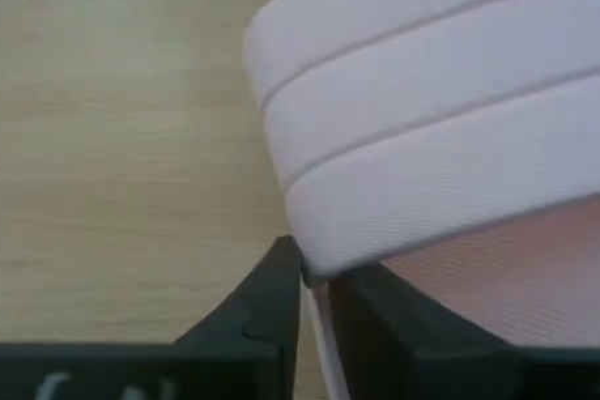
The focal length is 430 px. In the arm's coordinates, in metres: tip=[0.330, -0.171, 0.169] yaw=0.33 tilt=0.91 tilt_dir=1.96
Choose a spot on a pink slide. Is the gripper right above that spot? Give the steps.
Pink slide: pixel (378, 181)
Spot straight below the gripper: (313, 274)
Error right in the picture ≈ 0.015 m
Error up in the picture ≈ 0.012 m
Picture right, in the arm's axes = (cos(yaw), sin(yaw)) = (cos(0.33), sin(0.33)) = (0.946, 0.324)
Picture up, in the arm's axes = (-sin(yaw), cos(yaw)) = (-0.324, 0.946)
Move = error right × picture right + error up × picture up = 0.015 × (0.946, 0.324) + 0.012 × (-0.324, 0.946) = (0.010, 0.016) m
Target = tip + move = (0.330, -0.171) + (0.010, 0.016) = (0.340, -0.155) m
Distance to move = √(0.010² + 0.016²) = 0.019 m
Lined up (within 0.02 m)? 0.019 < 0.02, so yes
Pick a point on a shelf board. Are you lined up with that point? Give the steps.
Shelf board: pixel (51, 161)
Spot straight below the gripper: (313, 274)
Error right in the picture ≈ -0.106 m
Error up in the picture ≈ 0.065 m
Picture right, in the arm's axes = (cos(yaw), sin(yaw)) = (cos(0.33), sin(0.33)) = (0.946, 0.324)
Picture up, in the arm's axes = (-sin(yaw), cos(yaw)) = (-0.324, 0.946)
Move = error right × picture right + error up × picture up = -0.106 × (0.946, 0.324) + 0.065 × (-0.324, 0.946) = (-0.121, 0.027) m
Target = tip + move = (0.330, -0.171) + (-0.121, 0.027) = (0.209, -0.144) m
Distance to move = √((-0.121)² + 0.027²) = 0.124 m
Lined up (within 0.02 m)? 0.124 ≥ 0.02, so no
